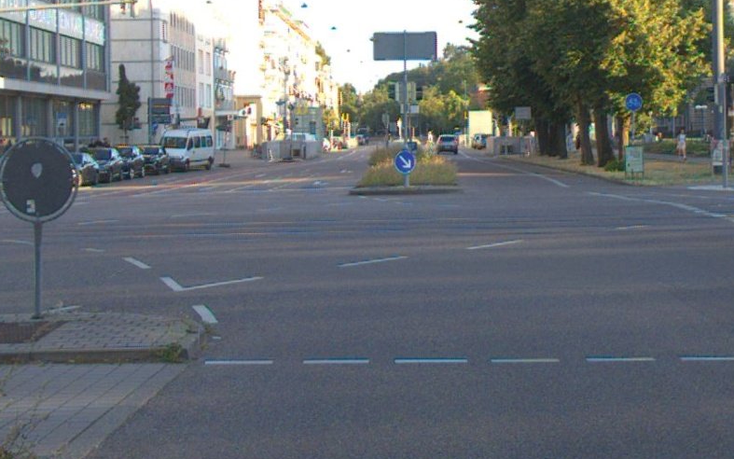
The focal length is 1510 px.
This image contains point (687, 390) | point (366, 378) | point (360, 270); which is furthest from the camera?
point (360, 270)

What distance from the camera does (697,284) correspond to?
53.3 feet

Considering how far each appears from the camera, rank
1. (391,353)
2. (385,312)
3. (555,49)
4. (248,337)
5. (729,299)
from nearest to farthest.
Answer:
1. (391,353)
2. (248,337)
3. (385,312)
4. (729,299)
5. (555,49)

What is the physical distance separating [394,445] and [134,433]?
148 centimetres

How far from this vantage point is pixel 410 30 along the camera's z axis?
4692 cm

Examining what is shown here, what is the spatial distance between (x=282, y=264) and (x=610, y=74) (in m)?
42.0

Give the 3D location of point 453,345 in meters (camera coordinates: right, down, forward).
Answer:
(0.68, 0.86, 11.71)

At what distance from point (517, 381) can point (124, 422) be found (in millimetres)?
2792

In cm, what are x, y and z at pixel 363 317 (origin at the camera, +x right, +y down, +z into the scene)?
(-3, 75, 1364)

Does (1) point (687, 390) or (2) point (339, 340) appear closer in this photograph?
(1) point (687, 390)

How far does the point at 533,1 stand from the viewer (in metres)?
67.1

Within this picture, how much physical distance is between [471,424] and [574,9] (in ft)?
174

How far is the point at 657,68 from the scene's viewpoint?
5791cm

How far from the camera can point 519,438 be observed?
8.05 meters

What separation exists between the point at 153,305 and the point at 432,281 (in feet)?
10.6

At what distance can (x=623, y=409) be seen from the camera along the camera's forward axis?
8943 millimetres

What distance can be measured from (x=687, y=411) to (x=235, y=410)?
2.67 metres

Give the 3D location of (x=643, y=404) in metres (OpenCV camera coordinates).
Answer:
(1.67, 1.00, 9.04)

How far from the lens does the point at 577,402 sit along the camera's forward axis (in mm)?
9173

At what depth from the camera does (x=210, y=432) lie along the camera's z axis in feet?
27.6

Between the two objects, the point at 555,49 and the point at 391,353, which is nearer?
the point at 391,353

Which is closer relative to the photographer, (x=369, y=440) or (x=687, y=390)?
(x=369, y=440)

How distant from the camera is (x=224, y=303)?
1484 cm
